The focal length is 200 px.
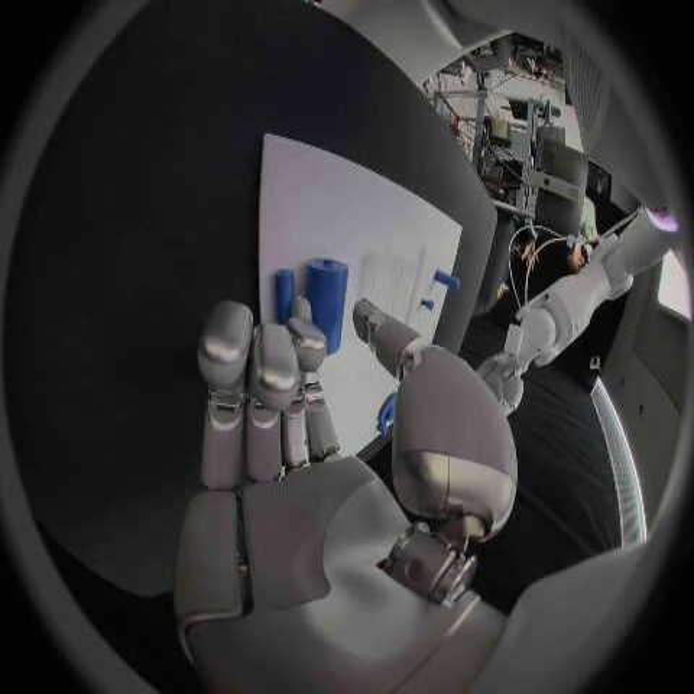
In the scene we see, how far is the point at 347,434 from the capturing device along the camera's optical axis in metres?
0.321

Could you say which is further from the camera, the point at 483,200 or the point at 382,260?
the point at 483,200

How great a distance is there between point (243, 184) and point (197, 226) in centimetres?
3.9

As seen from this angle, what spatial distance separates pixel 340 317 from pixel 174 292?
128 mm

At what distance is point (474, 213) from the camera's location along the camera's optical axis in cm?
36.0

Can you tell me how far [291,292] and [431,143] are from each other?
24.8 cm

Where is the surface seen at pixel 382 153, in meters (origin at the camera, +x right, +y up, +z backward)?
(0.041, 0.155, -0.157)

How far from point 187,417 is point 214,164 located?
0.165 meters

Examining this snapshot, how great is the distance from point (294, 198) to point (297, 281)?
0.175 feet

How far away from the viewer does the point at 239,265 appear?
128 mm

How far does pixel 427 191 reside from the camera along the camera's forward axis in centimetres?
22.2

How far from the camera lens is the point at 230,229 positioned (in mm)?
113

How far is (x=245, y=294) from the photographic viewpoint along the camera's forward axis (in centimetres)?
13.9

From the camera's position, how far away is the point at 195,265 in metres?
0.107

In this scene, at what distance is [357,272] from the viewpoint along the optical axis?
0.194 m

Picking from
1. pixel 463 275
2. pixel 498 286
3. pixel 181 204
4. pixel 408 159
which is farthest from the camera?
pixel 498 286

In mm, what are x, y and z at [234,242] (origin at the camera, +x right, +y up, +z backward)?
(-76, 59, -119)

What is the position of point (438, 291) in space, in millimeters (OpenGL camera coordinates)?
(188, 85, -344)

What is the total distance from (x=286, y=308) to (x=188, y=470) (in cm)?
18.2

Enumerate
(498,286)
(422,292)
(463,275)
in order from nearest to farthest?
(422,292)
(463,275)
(498,286)

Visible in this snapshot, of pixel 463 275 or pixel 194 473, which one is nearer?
pixel 194 473

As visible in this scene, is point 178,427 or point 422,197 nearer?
point 178,427

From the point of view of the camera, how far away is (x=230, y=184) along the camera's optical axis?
10.1 cm
